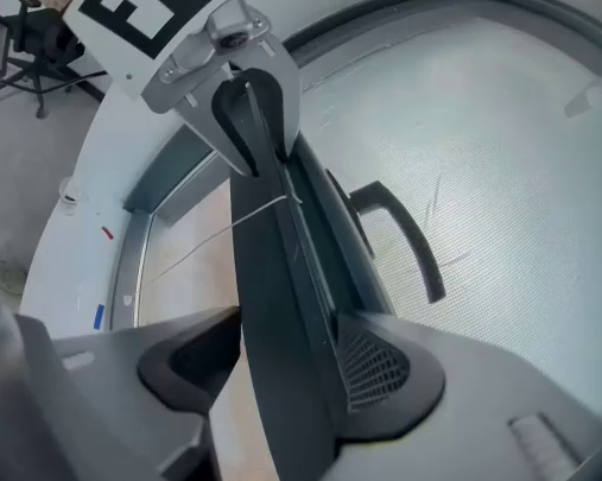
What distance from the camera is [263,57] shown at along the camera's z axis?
0.293 ft

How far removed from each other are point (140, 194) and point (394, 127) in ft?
2.688

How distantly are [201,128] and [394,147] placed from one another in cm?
23.1

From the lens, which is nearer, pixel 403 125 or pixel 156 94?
pixel 156 94

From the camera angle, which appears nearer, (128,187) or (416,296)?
(416,296)

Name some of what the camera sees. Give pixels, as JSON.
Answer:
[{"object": "bar", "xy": [272, 266]}]

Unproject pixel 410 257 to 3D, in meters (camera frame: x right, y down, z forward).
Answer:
(0.110, 0.018, 0.168)

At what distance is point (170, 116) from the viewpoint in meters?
0.367

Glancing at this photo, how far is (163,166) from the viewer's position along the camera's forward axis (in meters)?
0.471

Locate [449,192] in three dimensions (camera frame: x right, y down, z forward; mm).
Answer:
(166, -48, 165)

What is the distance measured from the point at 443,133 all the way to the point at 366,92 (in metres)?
0.171

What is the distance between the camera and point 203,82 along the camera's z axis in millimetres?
86

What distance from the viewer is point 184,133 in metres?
0.406

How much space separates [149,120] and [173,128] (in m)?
0.085

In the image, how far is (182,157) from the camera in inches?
18.18

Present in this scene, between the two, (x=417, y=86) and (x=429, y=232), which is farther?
(x=417, y=86)

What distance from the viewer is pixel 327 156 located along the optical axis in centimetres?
25.6

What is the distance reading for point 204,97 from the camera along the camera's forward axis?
96 millimetres
